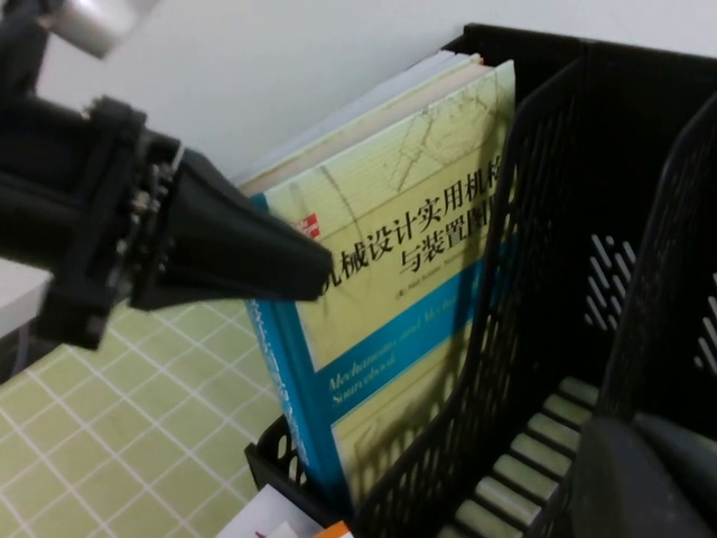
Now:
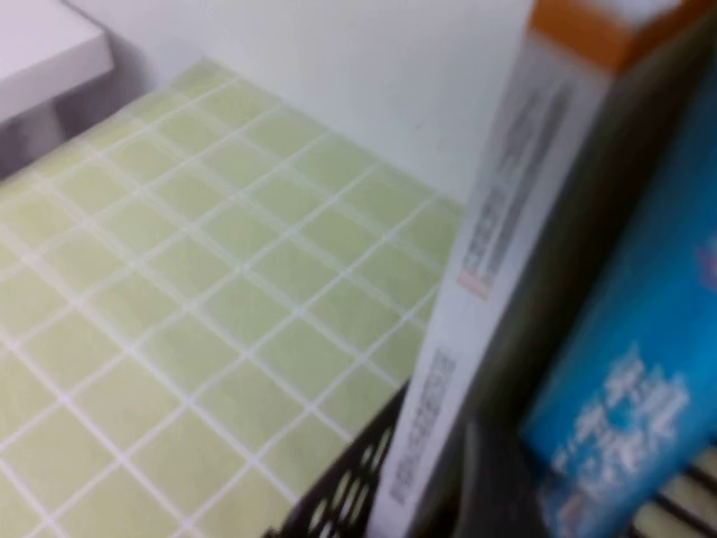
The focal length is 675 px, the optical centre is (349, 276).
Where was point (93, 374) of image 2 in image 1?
[173, 415]
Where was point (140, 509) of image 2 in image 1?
[200, 488]
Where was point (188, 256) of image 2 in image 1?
[233, 341]
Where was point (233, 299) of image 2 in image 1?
[260, 365]
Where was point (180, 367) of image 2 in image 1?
[226, 407]
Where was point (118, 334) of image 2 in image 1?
[188, 391]
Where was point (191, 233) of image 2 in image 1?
[235, 327]
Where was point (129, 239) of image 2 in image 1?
[196, 334]
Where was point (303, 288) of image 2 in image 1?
hidden
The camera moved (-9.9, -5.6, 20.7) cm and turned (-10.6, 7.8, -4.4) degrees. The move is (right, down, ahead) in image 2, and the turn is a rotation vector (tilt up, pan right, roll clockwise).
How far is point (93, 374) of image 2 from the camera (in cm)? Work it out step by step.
In image 1: (173, 415)
Lens distortion: small
With the camera's turn undone = (173, 415) rotated by (10.6, -7.8, 4.4) degrees = (69, 274)
Disparity in y = 274 - 374 = -100 px
Pixels from centre = 274 - 276 = -2 px
Depth = (focal length · move down - pixels from centre · move ahead) / disparity = (675 · (-5.6) - (-2) · 20.7) / (-100) = (-3780 - (-41.4)) / (-100) = -3738.6 / (-100) = 37.4 cm
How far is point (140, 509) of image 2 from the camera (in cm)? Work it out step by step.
In image 1: (200, 488)
Lens distortion: small
With the camera's turn undone = (200, 488) rotated by (10.6, -7.8, 4.4) degrees = (96, 347)
Disparity in y = 347 - 509 = -162 px
Pixels from centre = 347 - 276 = 71 px
Depth = (focal length · move down - pixels from centre · move ahead) / disparity = (675 · (-5.6) - 71 · 20.7) / (-162) = (-3780 - 1469.7) / (-162) = -5249.7 / (-162) = 32.4 cm
